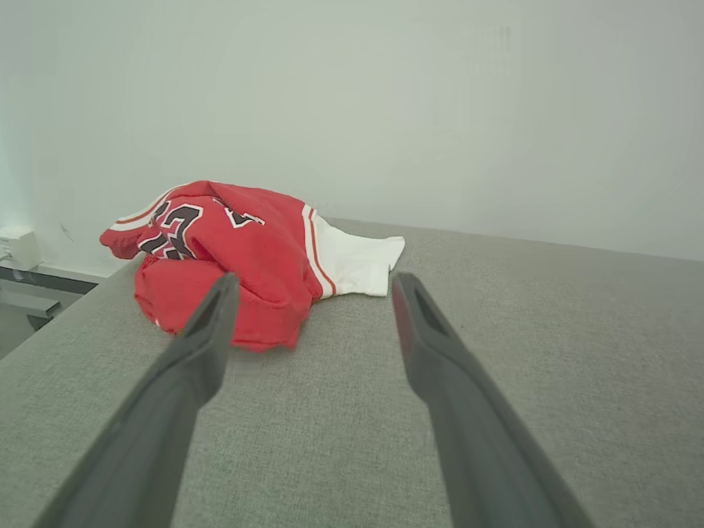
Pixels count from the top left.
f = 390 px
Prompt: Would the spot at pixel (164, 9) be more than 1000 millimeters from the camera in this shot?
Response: no

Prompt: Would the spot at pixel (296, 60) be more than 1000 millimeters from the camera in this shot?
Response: no

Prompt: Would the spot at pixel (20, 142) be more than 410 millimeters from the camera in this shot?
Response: yes

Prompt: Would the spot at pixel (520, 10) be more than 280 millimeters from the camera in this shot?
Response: yes

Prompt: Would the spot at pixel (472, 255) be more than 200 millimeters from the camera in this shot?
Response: yes

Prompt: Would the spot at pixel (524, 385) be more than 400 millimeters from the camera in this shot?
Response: no

